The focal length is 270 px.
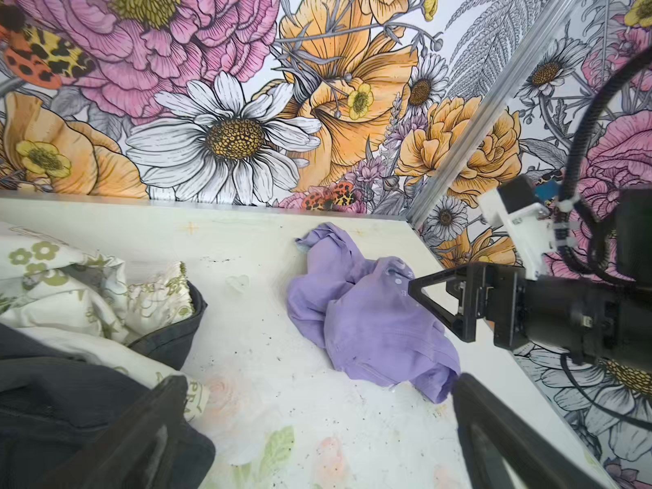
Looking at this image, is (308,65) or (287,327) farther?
(308,65)

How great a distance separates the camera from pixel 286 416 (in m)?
0.339

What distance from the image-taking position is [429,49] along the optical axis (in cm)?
52.9

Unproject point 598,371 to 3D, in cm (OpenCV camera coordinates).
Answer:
(50.9, 22.0, 53.3)

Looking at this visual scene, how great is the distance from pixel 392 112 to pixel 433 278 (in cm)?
43.3

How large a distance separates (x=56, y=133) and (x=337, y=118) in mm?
461

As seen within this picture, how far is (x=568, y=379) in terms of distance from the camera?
0.571 meters

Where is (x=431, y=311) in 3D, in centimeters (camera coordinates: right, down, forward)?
(10.7, 6.3, 28.5)

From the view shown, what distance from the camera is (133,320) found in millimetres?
292

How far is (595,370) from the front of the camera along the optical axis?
21.14 inches

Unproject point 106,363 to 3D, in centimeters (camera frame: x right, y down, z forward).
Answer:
(-17.3, 8.7, 21.5)

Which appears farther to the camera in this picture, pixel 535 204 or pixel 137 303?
pixel 137 303

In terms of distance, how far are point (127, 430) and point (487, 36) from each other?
0.762 meters

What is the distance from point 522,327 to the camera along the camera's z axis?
24.7cm

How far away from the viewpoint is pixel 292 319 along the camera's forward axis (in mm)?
435

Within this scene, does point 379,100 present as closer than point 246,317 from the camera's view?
No

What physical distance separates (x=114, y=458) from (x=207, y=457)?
9.71 inches

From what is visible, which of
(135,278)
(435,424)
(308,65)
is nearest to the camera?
(135,278)

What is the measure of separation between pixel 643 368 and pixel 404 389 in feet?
0.929

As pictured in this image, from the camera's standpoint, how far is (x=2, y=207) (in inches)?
14.78

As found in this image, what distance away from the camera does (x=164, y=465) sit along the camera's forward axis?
83 millimetres

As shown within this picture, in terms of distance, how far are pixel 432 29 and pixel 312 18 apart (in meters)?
0.239

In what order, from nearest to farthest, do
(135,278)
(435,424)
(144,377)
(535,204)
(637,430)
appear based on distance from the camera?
(144,377)
(535,204)
(135,278)
(435,424)
(637,430)
